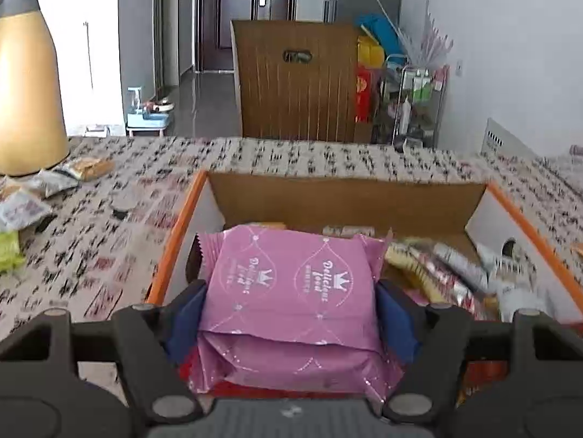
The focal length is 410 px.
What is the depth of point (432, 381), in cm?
6.6
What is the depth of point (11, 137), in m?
0.505
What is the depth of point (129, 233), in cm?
42.7
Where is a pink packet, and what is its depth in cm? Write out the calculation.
Pixel: (290, 309)
Edge pixels: (203, 308), (375, 314)
Size in pixels = sqrt((375 - 203)**2 + (314 - 308)**2) = 172 px
Real size ~ 5.7 cm
Distance from the camera = focal length * real size / size in pixels = 410 * 5.7 / 172 = 13.6 cm
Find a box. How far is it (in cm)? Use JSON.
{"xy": [450, 213], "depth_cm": 44.7}
